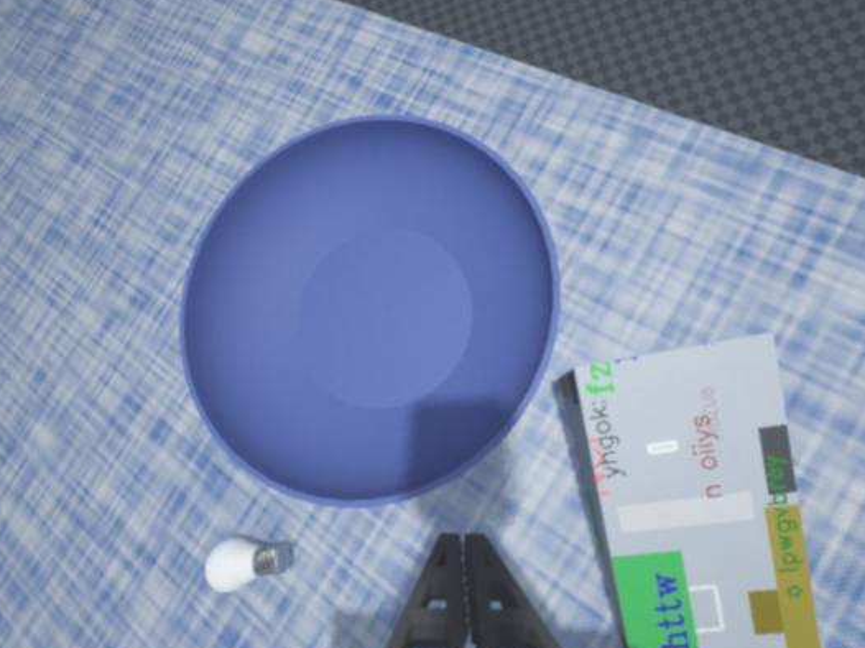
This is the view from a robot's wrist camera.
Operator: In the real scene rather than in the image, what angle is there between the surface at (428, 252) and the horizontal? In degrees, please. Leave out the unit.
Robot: 0
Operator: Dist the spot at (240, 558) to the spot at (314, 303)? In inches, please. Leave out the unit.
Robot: 4.7
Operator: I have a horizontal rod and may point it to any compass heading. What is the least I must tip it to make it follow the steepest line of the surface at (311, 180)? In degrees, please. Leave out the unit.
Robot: 54
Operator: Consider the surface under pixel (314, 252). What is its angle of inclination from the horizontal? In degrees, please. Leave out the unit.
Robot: 27
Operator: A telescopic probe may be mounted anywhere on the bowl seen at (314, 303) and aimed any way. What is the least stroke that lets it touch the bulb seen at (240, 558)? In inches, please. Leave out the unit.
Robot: 1.5
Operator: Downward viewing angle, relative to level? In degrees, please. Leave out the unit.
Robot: 74
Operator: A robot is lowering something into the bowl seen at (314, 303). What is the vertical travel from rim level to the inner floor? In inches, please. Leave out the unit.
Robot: 1.5
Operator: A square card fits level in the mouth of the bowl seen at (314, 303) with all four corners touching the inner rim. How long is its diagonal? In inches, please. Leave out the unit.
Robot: 6.1
